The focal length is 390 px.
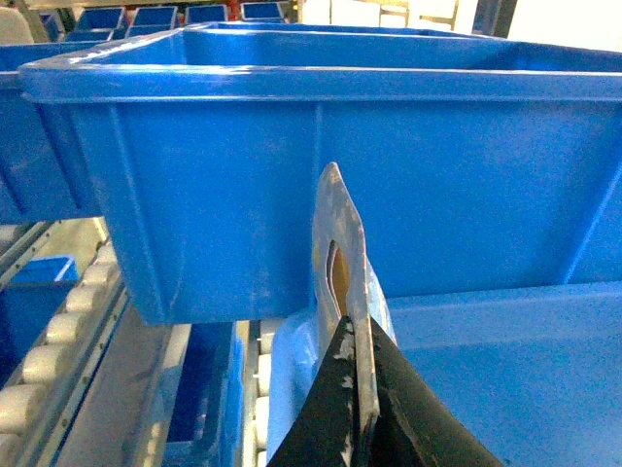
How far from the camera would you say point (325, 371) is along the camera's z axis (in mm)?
75

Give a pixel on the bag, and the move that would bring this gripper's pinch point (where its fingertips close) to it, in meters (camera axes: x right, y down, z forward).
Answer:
(340,234), offset (-0.002, -0.025, 0.015)

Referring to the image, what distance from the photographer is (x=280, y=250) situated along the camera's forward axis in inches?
9.79

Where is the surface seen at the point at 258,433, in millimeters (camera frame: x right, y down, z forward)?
(-37, 116, 236)

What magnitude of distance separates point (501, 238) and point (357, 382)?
233 millimetres

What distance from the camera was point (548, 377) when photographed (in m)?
0.27

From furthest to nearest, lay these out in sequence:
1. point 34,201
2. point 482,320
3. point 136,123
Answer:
point 34,201, point 482,320, point 136,123

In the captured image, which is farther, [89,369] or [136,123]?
[89,369]

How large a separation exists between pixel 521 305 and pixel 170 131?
0.869 ft

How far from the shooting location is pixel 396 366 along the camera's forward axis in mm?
76

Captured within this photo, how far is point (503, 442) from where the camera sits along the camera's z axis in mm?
232

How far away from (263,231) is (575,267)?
0.784 ft

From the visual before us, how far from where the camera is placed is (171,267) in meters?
0.25

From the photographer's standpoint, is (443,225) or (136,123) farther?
(443,225)

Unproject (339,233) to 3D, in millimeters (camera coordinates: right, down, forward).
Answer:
(6, -2, 117)

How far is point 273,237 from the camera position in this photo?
243 millimetres

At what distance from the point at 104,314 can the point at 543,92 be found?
38.0 centimetres

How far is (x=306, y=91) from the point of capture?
19.0 centimetres
